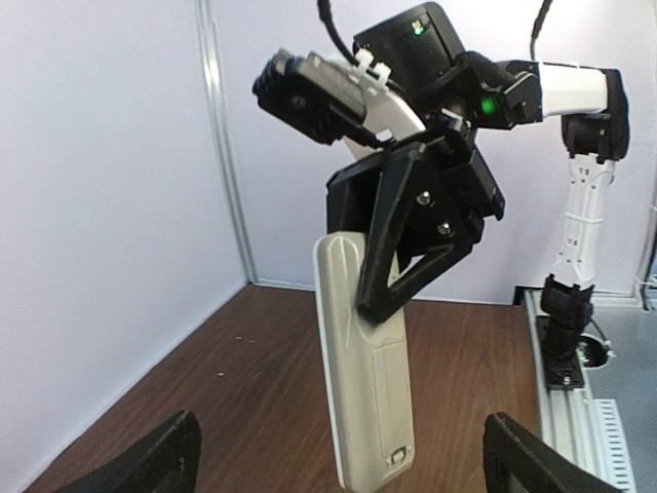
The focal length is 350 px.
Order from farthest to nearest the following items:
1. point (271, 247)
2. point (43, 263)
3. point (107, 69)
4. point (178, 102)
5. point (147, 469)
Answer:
point (271, 247)
point (178, 102)
point (107, 69)
point (43, 263)
point (147, 469)

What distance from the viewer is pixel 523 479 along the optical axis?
2.60 inches

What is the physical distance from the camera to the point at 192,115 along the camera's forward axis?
75.4 centimetres

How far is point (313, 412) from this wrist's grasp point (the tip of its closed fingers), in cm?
43.9

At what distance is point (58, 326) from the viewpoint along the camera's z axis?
46.0 centimetres

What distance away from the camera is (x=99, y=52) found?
1.597 ft

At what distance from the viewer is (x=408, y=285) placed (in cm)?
15.8

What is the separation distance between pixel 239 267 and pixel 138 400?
49.2 centimetres

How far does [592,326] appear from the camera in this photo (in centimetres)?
55.0

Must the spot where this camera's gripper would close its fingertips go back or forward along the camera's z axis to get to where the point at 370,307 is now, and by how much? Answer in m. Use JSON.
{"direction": "forward", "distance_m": 0.050}

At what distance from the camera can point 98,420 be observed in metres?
0.476

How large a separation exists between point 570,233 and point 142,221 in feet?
2.554

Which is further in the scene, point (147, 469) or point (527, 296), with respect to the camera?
point (527, 296)

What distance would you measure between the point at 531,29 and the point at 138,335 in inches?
39.25

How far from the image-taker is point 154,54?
614mm

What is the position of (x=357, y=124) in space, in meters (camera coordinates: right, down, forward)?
(0.010, -0.066, 0.163)

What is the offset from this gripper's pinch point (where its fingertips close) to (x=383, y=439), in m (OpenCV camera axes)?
(0.020, 0.032, 0.052)

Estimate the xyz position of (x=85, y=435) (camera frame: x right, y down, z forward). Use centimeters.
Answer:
(-44.3, 31.4, 44.1)

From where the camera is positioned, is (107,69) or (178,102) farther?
(178,102)

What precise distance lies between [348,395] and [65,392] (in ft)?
2.008

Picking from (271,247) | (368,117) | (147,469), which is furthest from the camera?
(271,247)

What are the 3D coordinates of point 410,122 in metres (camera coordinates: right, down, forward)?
(0.040, -0.074, 0.178)

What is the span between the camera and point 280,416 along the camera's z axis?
1.602 feet

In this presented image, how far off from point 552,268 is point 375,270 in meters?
0.442

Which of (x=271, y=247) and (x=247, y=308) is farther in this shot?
(x=271, y=247)

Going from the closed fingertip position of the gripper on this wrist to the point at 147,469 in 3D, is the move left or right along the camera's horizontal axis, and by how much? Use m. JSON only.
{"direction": "left", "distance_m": 0.046}

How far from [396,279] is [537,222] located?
2.070ft
